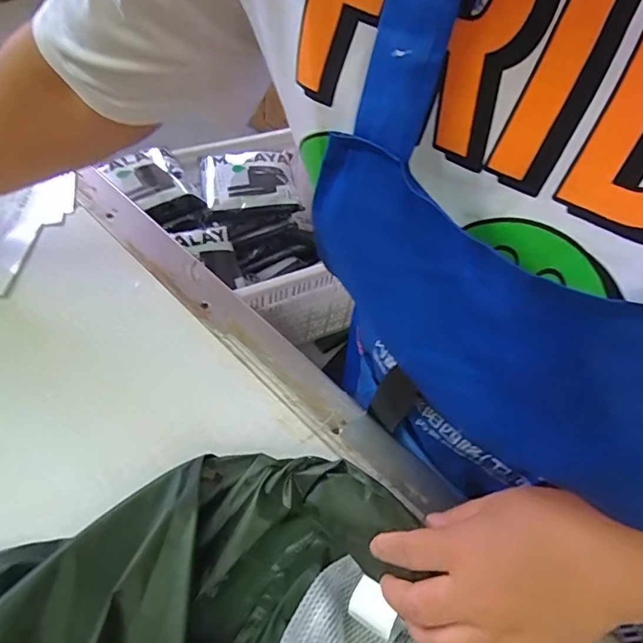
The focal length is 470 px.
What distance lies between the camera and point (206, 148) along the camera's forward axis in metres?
1.49

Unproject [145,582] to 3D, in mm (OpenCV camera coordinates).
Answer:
(-107, 158, 286)

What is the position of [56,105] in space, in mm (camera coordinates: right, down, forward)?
(-192, -156, 341)

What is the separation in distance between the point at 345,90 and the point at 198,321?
33.8 cm

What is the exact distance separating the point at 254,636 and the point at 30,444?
237 mm

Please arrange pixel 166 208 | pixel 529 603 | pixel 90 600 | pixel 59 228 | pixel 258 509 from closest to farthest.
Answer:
pixel 529 603 → pixel 90 600 → pixel 258 509 → pixel 59 228 → pixel 166 208

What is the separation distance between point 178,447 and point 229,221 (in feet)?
3.37

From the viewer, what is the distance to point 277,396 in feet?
1.41

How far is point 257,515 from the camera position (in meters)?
0.33

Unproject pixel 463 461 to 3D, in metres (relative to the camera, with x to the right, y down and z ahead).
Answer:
(0.100, 0.099, 0.331)

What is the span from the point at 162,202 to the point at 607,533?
1.24 meters

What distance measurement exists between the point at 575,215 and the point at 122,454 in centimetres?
37.1

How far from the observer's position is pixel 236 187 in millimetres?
1351

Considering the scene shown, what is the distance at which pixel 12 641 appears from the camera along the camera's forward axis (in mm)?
259

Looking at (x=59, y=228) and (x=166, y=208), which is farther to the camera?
(x=166, y=208)

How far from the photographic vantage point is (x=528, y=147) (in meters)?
0.16

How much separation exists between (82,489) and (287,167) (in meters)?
1.25

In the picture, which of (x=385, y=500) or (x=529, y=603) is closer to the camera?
(x=529, y=603)

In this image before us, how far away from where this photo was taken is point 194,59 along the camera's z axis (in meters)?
0.28

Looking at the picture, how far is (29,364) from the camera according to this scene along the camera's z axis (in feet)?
1.42

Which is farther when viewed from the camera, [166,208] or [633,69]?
[166,208]

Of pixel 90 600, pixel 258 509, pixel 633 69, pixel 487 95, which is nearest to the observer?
pixel 633 69

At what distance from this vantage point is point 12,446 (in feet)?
1.27
